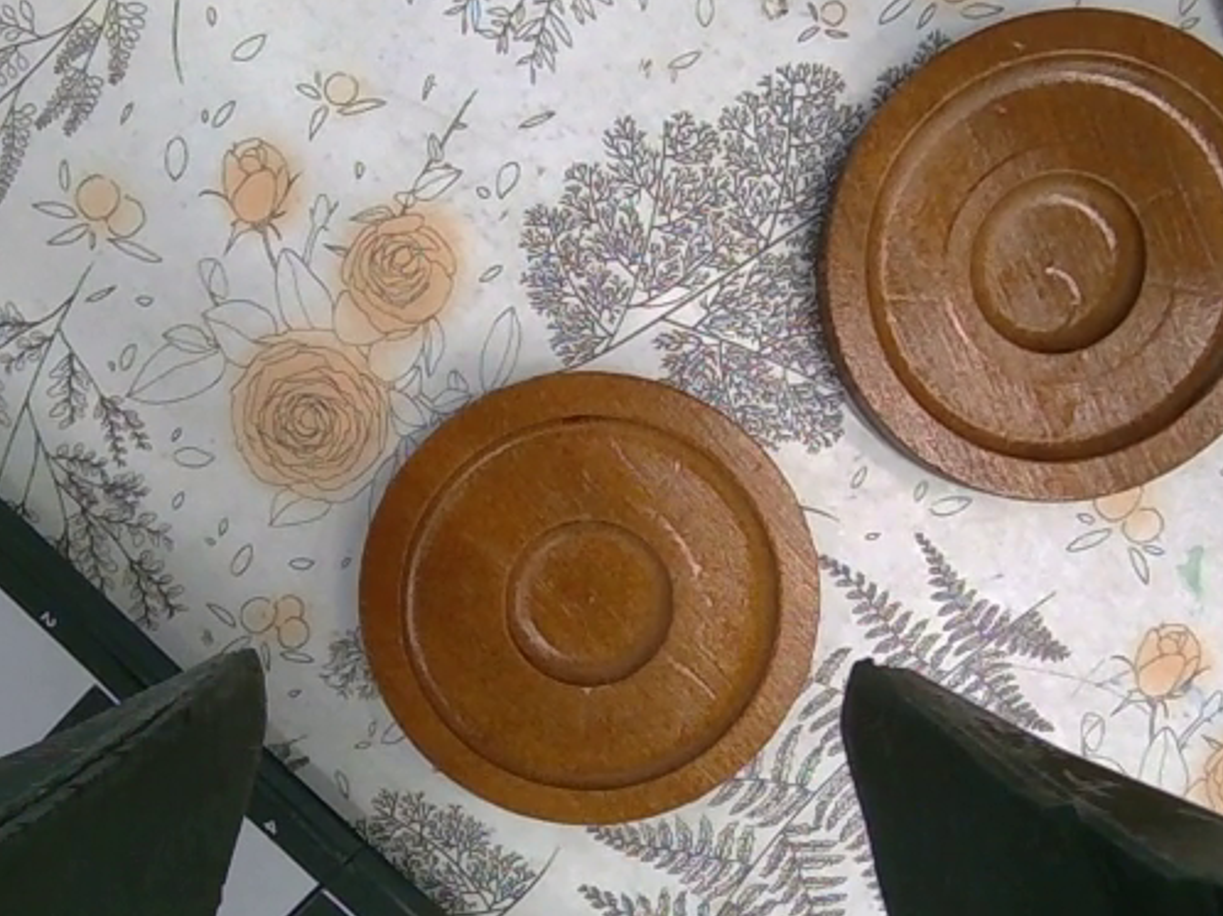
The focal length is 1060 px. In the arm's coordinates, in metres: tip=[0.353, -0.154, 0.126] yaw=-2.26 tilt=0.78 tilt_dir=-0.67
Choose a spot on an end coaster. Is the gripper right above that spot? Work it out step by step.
End coaster: at (588, 566)
Going straight down, the gripper lands at: (565, 596)
Offset right in the picture ~ 0.006 m
Offset up in the picture ~ 0.007 m
Picture right, in the arm's axes = (cos(yaw), sin(yaw)) = (cos(-2.26), sin(-2.26)) = (-0.636, -0.772)
Picture up, in the arm's axes = (-sin(yaw), cos(yaw)) = (0.772, -0.636)
Move = offset right * picture right + offset up * picture up = 0.006 * (-0.636, -0.772) + 0.007 * (0.772, -0.636) = (0.002, -0.009) m
Target = tip + move = (0.353, -0.154) + (0.002, -0.009) = (0.355, -0.163) m
Length of the move = sqrt(0.002**2 + (-0.009)**2) = 0.009 m
Lined up (within 0.02 m)? 0.009 < 0.02, so yes
